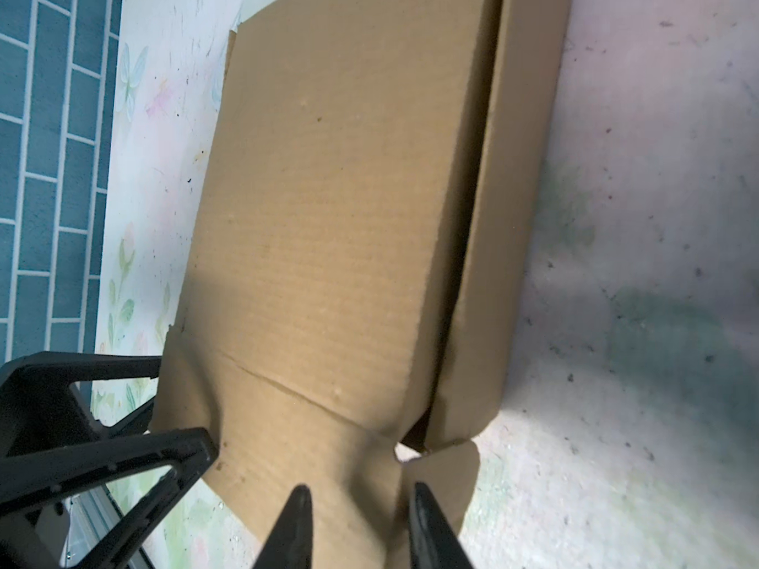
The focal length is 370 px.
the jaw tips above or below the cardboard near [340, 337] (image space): Below.
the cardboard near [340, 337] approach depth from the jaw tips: 2.8 centimetres.
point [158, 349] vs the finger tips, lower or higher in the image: Higher.
